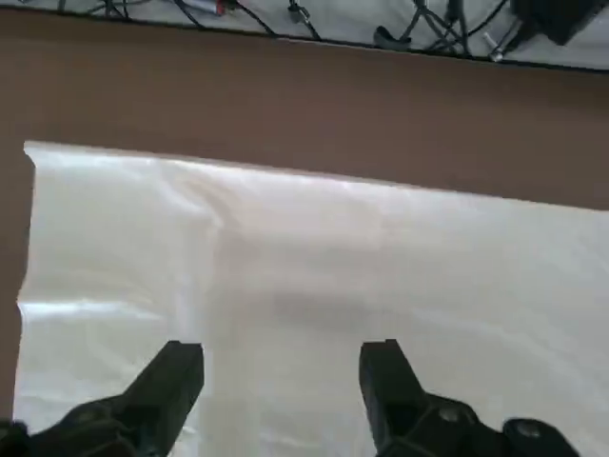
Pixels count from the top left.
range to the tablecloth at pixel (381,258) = 46.7 cm
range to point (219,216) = 47.0 cm
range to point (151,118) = 46.9 cm
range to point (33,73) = 47.0 cm
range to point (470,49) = 45.3 cm
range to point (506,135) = 45.6 cm
